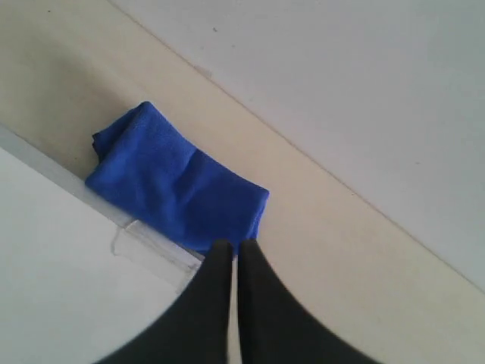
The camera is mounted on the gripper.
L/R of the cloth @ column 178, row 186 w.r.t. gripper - left
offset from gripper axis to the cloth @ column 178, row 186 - 2.0 inches left, 2.2 inches down
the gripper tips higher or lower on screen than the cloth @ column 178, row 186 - lower
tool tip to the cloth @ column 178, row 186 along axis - 7.6 inches
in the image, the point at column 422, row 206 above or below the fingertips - above
